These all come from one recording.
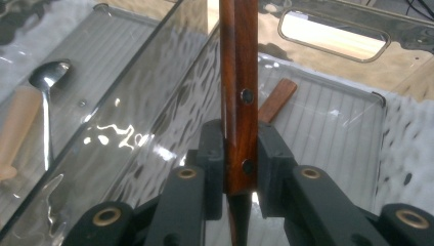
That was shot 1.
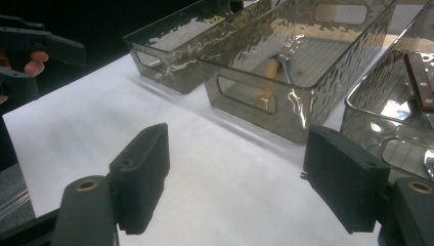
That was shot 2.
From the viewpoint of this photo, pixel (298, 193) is 20.5 cm away.
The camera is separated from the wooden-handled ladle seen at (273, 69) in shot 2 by 33.6 cm.
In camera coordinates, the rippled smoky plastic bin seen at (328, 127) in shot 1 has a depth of 19.9 cm.
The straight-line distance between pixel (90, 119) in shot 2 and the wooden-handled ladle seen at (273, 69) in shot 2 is 30.4 cm.
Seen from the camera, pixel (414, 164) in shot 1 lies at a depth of 14.3 cm.
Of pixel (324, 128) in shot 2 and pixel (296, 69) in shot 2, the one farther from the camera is pixel (296, 69) in shot 2.
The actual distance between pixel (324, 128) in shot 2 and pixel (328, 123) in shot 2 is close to 18.7 cm.
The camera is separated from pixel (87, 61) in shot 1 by 23.2 cm.
